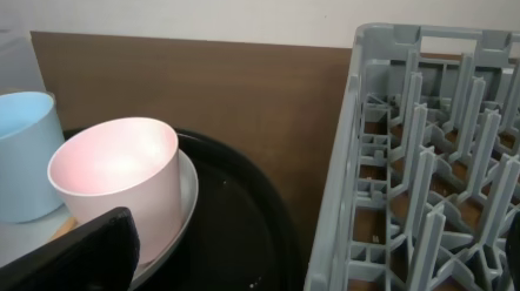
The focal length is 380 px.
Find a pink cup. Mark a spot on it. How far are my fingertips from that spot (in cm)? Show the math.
Where the fingertips would meet: pixel (315, 229), depth ≈ 9.5 cm
Pink cup: pixel (114, 164), depth ≈ 27.5 cm
Forward = object depth − fingertip depth = 27.5 − 9.5 = 18.0 cm
Right of the fingertips ≈ -14.6 cm
Down from the fingertips ≈ 2.0 cm
Straight-line distance = √(forward² + right² + down²) = √(18.0² + (-14.6)² + 2.0²) = 23.3 cm
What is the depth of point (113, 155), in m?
0.273
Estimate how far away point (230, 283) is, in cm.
25.9
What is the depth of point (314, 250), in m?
0.167
